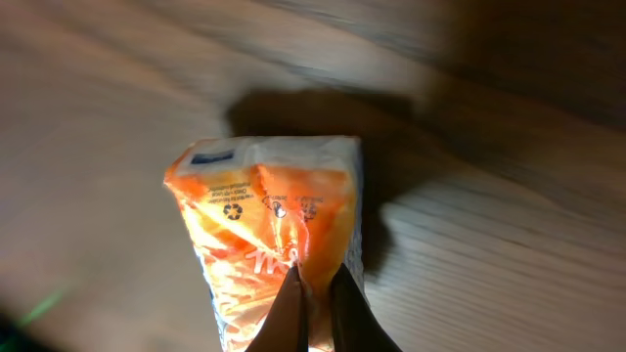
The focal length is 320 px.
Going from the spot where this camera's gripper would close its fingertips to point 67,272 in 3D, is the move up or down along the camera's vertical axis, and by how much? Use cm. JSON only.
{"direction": "down", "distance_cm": 3.6}

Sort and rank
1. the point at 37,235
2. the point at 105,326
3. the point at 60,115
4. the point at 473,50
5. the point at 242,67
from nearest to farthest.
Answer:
the point at 473,50, the point at 242,67, the point at 60,115, the point at 37,235, the point at 105,326

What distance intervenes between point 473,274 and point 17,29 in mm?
182

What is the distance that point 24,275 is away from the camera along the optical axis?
0.264 metres

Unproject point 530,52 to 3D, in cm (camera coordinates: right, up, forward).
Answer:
(4.7, 2.6, 6.6)

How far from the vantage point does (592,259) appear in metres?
0.086

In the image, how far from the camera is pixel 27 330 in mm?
370

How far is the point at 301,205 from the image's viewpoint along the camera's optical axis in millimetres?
77

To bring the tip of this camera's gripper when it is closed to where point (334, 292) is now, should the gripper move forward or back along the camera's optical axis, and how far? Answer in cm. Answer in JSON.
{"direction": "back", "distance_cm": 2.1}

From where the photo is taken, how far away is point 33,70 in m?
0.123

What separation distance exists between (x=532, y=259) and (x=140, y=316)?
241mm

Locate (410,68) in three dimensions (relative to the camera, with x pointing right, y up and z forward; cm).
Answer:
(2.4, 2.5, 7.6)

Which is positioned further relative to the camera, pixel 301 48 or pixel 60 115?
pixel 60 115

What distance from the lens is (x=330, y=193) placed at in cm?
7.6

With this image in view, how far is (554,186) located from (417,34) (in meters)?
0.051

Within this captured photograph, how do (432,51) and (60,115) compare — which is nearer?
(432,51)

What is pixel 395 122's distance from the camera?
8.5cm

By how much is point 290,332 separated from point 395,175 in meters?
0.053

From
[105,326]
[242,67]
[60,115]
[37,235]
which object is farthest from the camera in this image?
[105,326]

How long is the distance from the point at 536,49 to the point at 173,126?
4.25 inches

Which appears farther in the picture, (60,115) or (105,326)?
(105,326)

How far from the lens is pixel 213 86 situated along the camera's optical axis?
0.324ft

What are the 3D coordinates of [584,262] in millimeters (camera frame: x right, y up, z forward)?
(76, -24, 87)

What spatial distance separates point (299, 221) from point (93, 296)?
23.8 cm

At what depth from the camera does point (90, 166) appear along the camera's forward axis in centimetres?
14.6

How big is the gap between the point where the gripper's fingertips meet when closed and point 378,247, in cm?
3.0

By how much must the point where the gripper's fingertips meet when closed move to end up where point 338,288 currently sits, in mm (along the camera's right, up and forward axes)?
(7, 8, -21)
